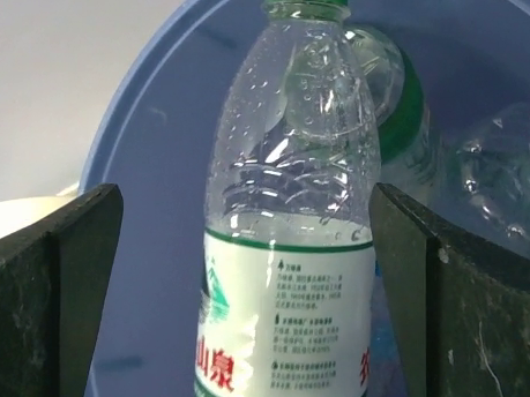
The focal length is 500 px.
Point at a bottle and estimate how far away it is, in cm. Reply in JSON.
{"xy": [284, 322], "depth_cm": 15.4}
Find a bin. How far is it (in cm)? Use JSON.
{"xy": [505, 45], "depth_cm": 17.2}
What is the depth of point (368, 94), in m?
0.187
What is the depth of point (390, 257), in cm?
12.6
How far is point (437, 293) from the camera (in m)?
0.093
